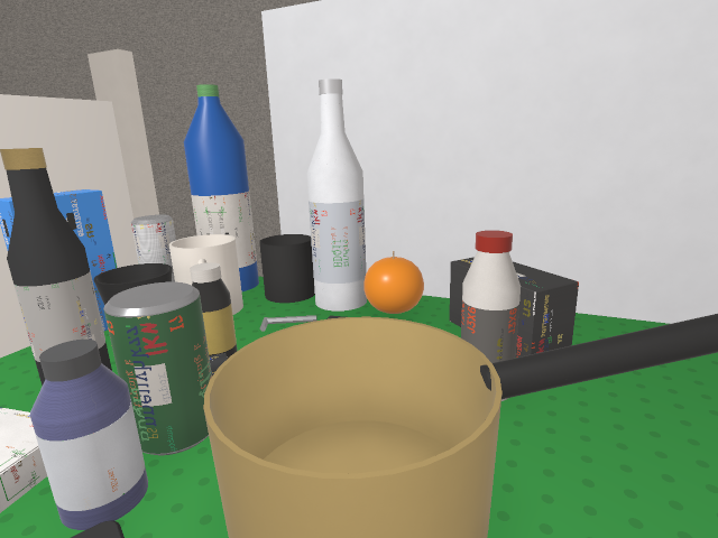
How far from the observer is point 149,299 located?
1.042ft

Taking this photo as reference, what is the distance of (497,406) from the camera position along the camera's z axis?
22.4 centimetres

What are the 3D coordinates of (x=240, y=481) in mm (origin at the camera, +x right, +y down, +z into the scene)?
(-55, 99, 202)

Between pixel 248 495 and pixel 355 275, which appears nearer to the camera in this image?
pixel 248 495

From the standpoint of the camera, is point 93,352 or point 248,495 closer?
point 248,495

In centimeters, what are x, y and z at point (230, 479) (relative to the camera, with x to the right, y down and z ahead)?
(-6.2, 10.1, 21.0)

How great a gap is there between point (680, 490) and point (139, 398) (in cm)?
37.6

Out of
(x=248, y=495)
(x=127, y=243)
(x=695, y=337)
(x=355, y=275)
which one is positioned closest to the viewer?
(x=248, y=495)

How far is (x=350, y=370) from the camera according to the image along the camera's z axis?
351mm

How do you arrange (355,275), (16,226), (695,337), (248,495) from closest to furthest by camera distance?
(248,495)
(695,337)
(16,226)
(355,275)

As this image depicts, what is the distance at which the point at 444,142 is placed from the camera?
31.96 inches

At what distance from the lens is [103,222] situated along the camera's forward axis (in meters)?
0.549

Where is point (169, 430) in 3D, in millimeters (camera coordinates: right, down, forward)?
(-142, 122, 328)

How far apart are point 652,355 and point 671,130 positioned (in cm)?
57.9

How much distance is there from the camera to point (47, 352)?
0.868ft

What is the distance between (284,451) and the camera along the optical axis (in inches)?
13.02

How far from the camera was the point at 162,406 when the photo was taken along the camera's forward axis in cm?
32.1

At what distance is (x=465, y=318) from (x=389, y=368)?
0.283ft

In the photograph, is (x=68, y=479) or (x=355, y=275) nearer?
(x=68, y=479)

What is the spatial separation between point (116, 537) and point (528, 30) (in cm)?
82.3

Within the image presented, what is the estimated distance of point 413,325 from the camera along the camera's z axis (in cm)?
32.7

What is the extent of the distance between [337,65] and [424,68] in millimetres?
178

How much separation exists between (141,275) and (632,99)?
770 mm
